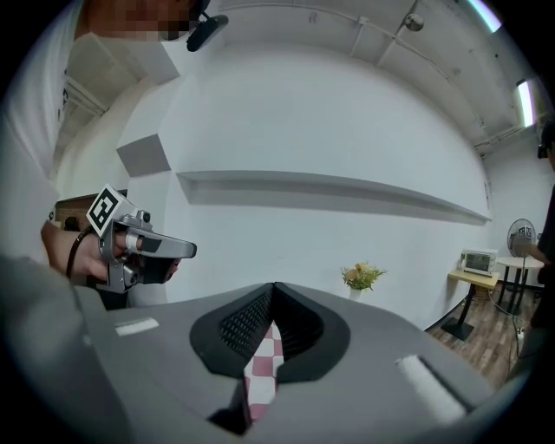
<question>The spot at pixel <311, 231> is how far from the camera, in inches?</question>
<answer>29.1 inches</answer>
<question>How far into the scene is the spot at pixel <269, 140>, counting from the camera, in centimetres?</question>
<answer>60.2 centimetres</answer>
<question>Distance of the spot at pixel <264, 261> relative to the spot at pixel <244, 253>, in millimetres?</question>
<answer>128 millimetres</answer>
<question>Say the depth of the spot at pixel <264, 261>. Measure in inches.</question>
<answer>28.6 inches</answer>
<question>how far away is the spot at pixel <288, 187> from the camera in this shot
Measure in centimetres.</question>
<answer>74.9 centimetres</answer>
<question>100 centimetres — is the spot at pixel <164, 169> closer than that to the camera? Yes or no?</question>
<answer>yes</answer>
